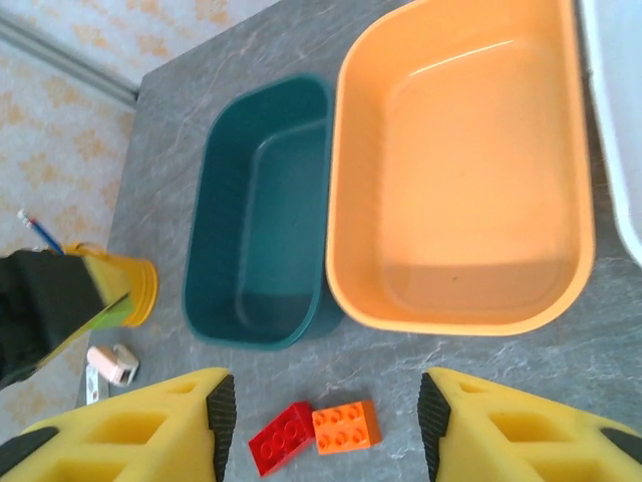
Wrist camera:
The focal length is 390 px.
L/R of the white tub located at 627,100 w.r.t. gripper = right
jaw tip to the red brick located at 281,437 distance (centimeters) = 27.7
the orange brick located at 346,427 L/R of the jaws = right
fingers to the orange tub located at 461,171 forward along the gripper's pointing direction (centimeters) = 23.2
sideways move to the orange tub located at 461,171 (centimeters) = 10.7 to the right
the orange brick located at 346,427 depth along approach from the gripper tips (centimeters) = 13.6
